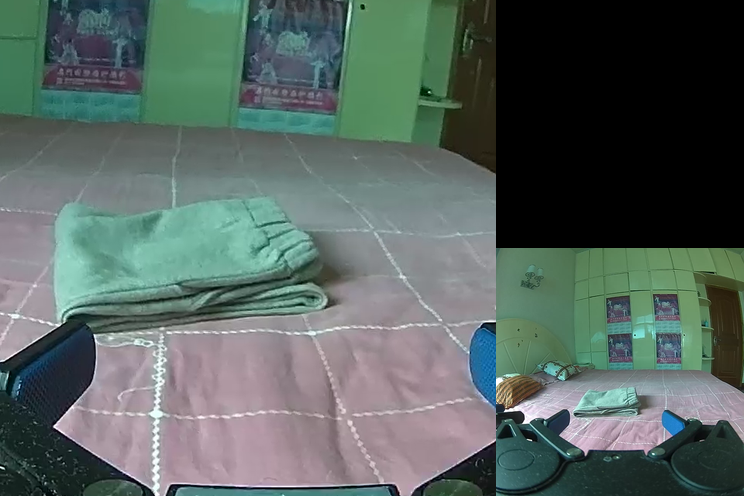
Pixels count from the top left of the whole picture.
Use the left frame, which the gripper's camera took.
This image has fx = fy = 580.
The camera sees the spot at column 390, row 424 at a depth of 0.452 meters.
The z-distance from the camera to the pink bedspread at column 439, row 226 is 0.944 meters.
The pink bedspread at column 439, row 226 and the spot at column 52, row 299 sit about 0.637 meters from each other.
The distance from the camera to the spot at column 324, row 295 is 0.665 meters.
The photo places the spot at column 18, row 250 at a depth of 0.703 meters.
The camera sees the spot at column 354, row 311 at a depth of 0.650 meters.
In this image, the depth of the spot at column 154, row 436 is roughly 0.412 meters.
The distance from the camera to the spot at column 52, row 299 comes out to 0.603 meters.
